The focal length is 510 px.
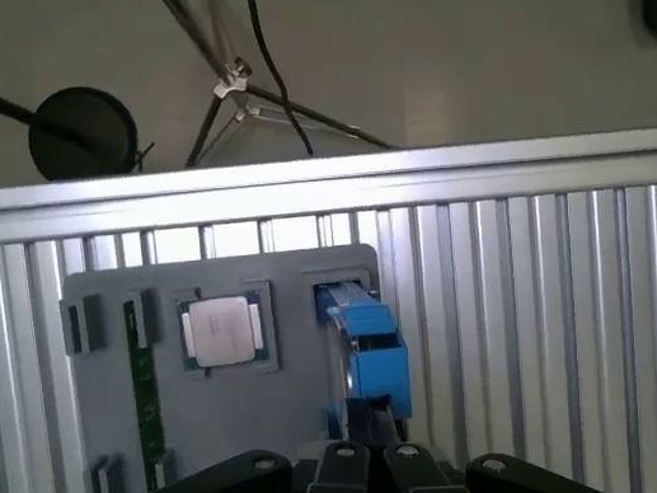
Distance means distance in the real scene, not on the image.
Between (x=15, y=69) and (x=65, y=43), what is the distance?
124mm

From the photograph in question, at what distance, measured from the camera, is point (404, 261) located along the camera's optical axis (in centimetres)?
33.5

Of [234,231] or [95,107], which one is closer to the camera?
[234,231]

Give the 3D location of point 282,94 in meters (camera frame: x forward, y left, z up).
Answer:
(1.074, 0.097, 0.321)

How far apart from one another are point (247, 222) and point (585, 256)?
8.96 inches

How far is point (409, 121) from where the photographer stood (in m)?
1.126

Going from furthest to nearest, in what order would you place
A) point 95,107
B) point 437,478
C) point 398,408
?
point 95,107 > point 398,408 > point 437,478

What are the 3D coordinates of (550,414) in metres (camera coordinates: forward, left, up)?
(0.336, -0.150, -0.114)

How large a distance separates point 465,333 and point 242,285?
0.496 ft

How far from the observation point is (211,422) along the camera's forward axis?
0.323m

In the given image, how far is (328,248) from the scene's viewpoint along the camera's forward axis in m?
0.329

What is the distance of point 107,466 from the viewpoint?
0.315 meters

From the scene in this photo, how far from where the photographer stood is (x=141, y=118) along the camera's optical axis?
43.57 inches

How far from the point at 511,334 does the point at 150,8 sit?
110.3cm

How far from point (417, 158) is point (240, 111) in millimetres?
776

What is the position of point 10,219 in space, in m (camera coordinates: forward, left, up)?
(0.328, 0.211, 0.018)

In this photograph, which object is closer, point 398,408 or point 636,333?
point 398,408

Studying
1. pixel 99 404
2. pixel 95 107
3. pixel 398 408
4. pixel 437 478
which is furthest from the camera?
pixel 95 107

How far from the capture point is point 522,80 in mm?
1139

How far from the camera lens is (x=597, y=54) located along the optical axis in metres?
1.146

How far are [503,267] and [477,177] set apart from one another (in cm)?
6.3

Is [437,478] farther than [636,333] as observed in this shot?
No

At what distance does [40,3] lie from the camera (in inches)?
43.61
